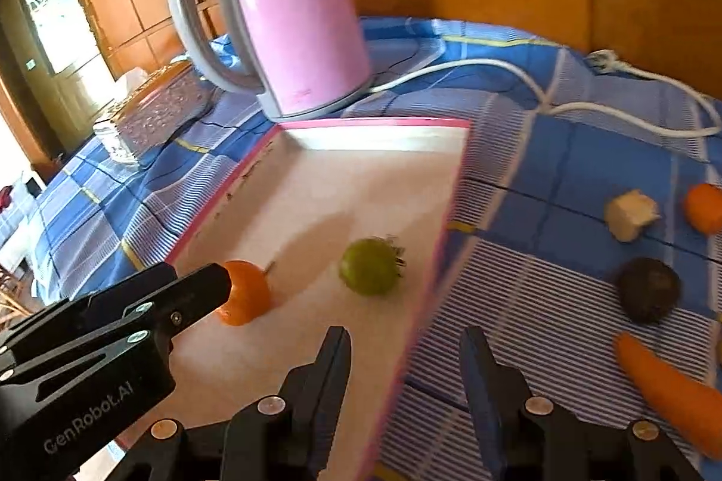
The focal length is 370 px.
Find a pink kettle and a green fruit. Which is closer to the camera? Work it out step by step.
Pink kettle: pixel (287, 8), depth ≈ 29.3 cm
Green fruit: pixel (370, 264), depth ≈ 19.6 cm
Depths: 19.6 < 29.3
Closer to the camera: green fruit
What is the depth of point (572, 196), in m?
0.249
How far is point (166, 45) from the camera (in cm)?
76.6
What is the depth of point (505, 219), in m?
0.245
